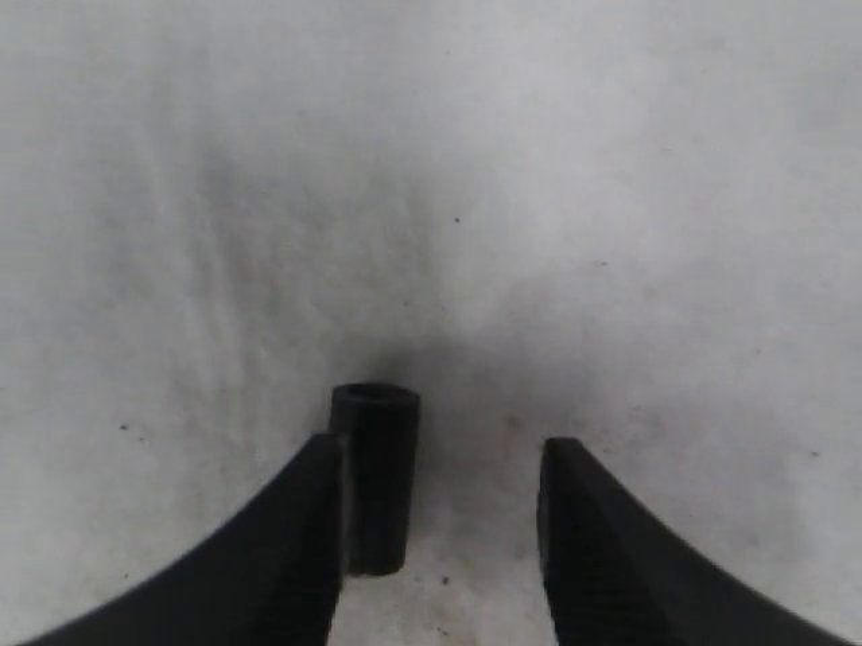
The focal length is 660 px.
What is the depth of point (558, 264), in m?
0.138
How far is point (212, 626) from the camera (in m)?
0.062
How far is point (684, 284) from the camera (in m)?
0.138
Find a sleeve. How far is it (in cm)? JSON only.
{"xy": [375, 471], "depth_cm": 12.3}
